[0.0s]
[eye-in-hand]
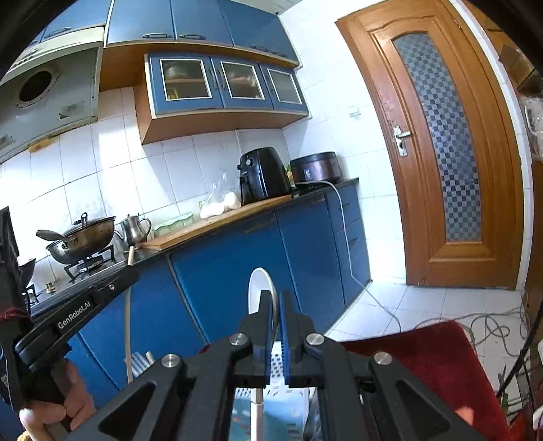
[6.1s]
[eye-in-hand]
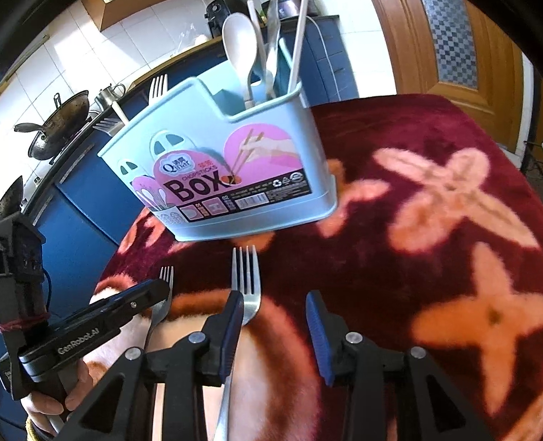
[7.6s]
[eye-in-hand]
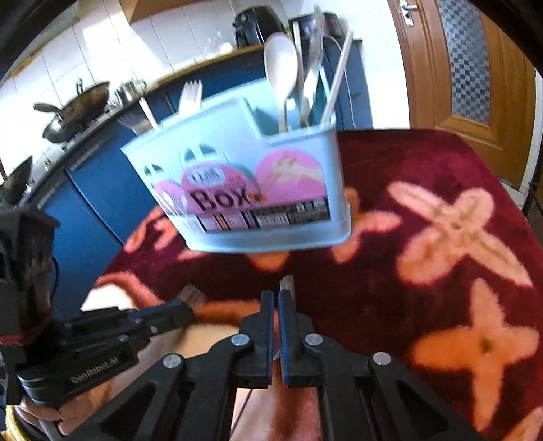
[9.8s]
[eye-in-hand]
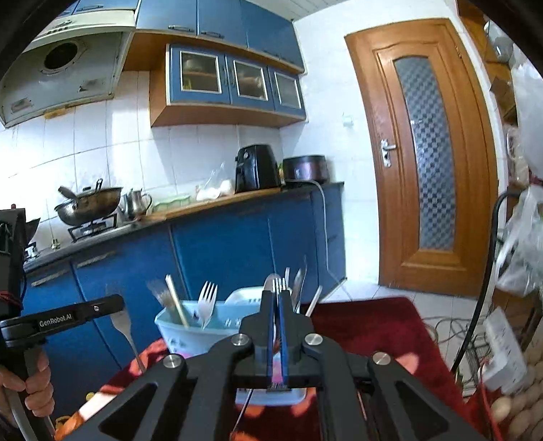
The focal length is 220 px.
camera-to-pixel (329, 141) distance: 1.561 metres
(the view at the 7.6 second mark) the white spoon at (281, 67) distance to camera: 0.144 metres
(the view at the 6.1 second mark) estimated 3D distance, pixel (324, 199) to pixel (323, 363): 0.129 metres
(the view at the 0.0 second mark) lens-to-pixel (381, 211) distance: 1.346 metres
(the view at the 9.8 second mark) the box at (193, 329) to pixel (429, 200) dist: 1.431 metres
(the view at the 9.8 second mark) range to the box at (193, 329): 0.223 metres
